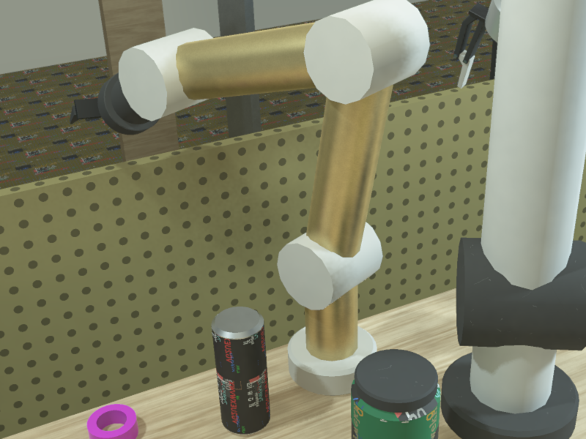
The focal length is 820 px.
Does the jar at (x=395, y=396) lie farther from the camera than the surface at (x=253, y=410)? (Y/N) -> N
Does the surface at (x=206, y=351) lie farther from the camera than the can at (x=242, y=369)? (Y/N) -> Y
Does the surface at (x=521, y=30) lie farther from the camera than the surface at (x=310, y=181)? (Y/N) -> N
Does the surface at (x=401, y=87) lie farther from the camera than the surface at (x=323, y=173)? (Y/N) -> Y
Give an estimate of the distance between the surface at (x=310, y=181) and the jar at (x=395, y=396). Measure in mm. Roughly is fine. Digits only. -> 540
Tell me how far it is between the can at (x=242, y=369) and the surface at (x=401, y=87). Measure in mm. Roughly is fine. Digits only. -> 3713
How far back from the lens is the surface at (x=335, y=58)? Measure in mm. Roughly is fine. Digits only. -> 719
